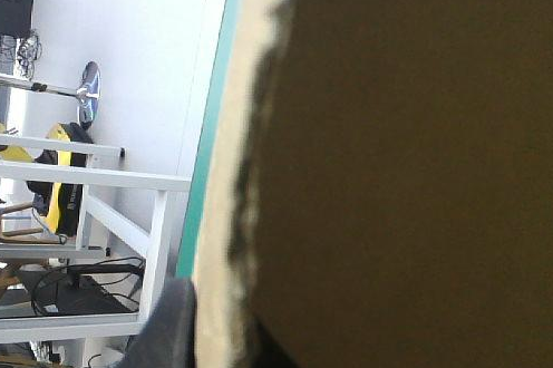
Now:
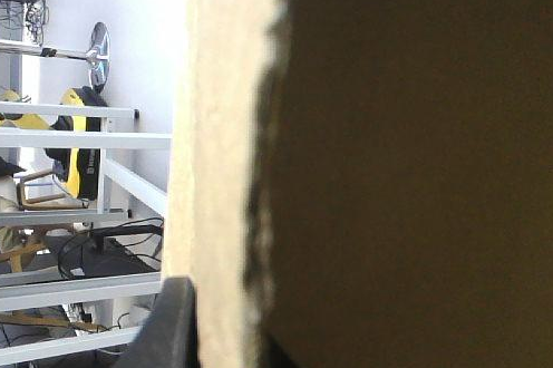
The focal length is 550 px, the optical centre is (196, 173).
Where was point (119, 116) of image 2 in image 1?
[105, 154]
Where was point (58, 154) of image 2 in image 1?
[40, 188]
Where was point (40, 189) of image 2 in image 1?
[18, 222]
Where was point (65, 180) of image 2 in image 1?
[44, 214]
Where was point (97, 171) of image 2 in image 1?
[78, 207]
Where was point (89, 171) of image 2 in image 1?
[70, 206]
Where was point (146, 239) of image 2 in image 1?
[123, 278]
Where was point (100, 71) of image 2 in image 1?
[89, 109]
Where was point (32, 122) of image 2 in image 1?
[17, 154]
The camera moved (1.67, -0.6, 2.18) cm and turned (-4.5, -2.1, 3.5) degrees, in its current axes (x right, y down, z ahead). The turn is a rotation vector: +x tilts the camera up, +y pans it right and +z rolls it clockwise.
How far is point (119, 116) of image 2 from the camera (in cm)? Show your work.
Same point in image 1: (105, 154)
Lens distortion: small
Without the rotation = (105, 154) rotated by (4.5, 2.1, -3.5) degrees = (123, 116)
Parallax in x = 123 - 119 = 4 px, too small to triangulate
Depth by eye ≈ 307.9 cm
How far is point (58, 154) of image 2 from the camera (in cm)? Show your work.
Same point in image 1: (40, 188)
Lens distortion: small
Without the rotation = (40, 188) rotated by (4.5, 2.1, -3.5) degrees = (61, 154)
Parallax in x = 61 - 58 = 3 px, too small to triangulate
Depth by eye ≈ 349.8 cm
